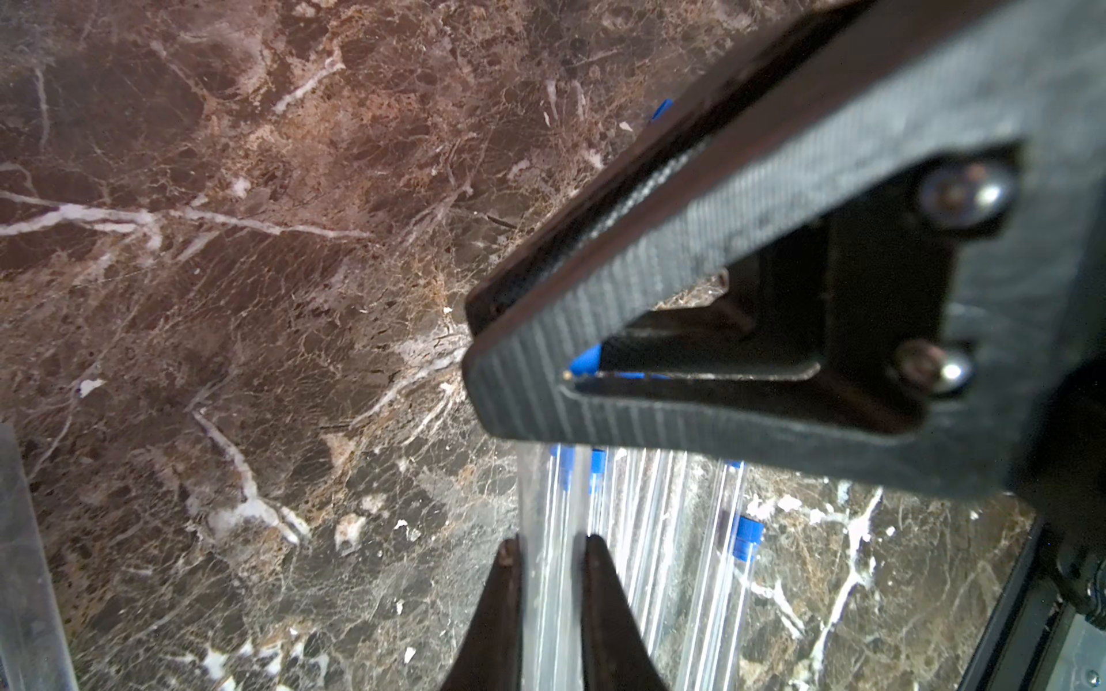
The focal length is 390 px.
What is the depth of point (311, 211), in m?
0.192
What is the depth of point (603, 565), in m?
0.081
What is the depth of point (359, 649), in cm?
17.3
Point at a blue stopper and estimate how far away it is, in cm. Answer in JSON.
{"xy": [750, 528], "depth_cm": 21.0}
